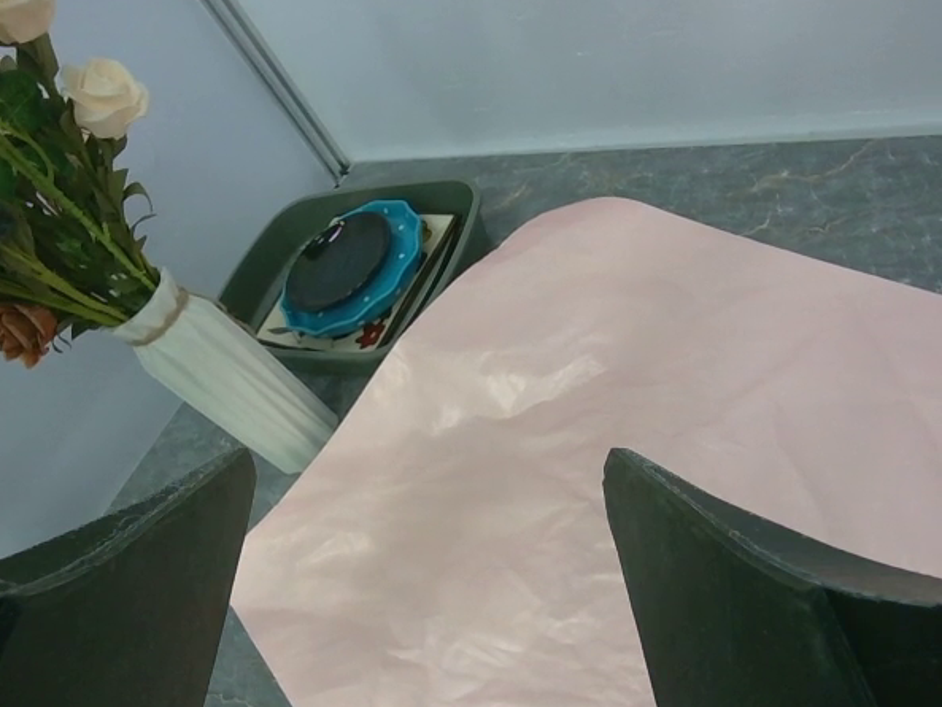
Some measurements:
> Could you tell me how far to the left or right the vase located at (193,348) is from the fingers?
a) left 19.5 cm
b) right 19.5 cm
a
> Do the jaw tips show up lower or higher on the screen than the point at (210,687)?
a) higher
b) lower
a
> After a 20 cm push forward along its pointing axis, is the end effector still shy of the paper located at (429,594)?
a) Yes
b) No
b
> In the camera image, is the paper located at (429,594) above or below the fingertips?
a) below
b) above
a
